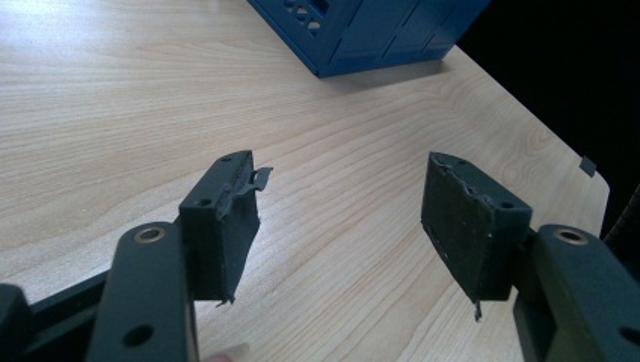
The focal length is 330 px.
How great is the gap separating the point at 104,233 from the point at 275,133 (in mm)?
118

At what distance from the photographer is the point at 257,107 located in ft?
0.762

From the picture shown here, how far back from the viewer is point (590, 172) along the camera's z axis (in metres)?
0.434

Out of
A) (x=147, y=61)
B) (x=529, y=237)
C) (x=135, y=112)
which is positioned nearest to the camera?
(x=529, y=237)

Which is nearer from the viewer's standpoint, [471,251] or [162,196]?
[471,251]

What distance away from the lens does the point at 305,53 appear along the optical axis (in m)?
0.289

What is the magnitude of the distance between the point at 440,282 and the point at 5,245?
21.8 centimetres

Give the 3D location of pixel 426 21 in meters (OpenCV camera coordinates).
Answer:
(0.109, -0.163, 0.333)

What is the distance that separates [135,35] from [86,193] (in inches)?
5.15

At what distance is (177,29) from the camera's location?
246mm

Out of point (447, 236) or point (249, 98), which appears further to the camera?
point (249, 98)

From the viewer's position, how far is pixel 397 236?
8.52 inches

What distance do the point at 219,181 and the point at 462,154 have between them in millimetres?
287

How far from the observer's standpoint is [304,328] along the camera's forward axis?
155mm

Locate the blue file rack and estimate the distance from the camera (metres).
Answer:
(361, 36), 0.277 metres

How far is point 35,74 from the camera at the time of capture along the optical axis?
0.570 feet

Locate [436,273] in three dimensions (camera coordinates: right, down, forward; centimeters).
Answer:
(7.5, 6.0, 21.1)

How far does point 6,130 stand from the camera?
151 millimetres
